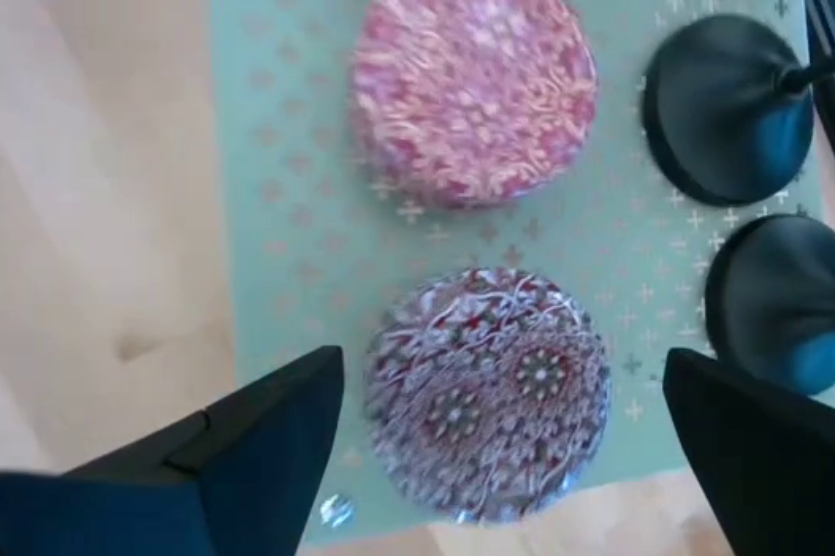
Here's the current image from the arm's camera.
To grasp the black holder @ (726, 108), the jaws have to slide right.
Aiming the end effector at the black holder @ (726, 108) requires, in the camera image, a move up.
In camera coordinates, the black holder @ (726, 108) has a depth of sixteen centimetres.
